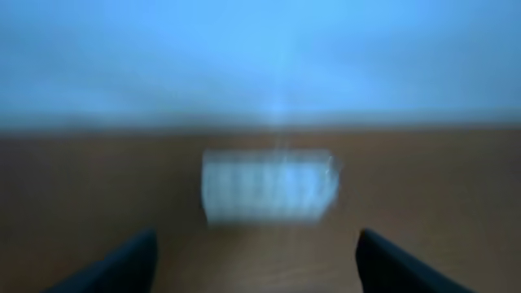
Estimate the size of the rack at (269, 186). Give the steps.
True size ≈ 18.5 cm
Opposite edges: (201, 187), (337, 185)
Size in pixels = √((337 - 201)² + (187 - 185)²) = 136 px
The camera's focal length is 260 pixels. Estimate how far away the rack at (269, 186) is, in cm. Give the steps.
Distance = focal length · true size / size in pixels = 260 · 18.5 / 136 = 35.4 cm
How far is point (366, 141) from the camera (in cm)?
49.1
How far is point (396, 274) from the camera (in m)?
0.070
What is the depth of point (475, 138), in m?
0.509
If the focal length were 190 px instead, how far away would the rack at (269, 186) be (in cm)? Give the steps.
Distance = focal length · true size / size in pixels = 190 · 18.5 / 136 = 25.8 cm
